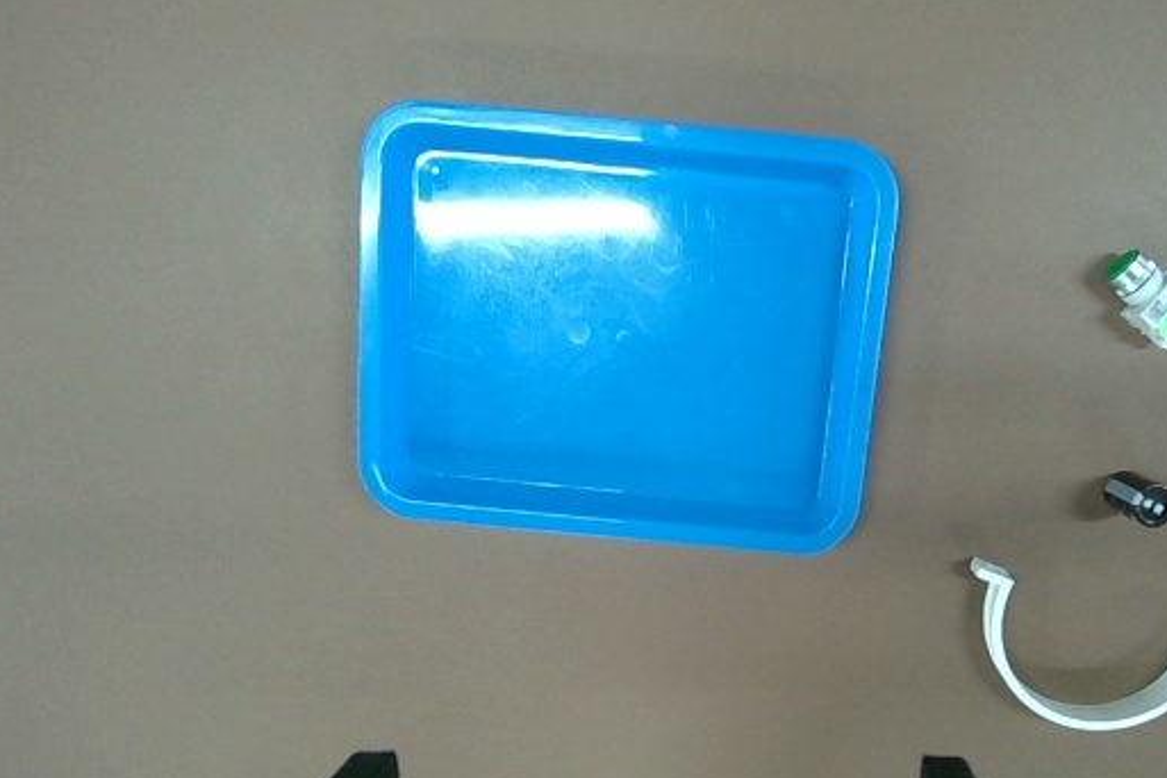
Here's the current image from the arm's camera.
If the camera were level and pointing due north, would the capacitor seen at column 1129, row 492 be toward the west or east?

east

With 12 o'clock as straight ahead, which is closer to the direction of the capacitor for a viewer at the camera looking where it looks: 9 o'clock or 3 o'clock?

3 o'clock

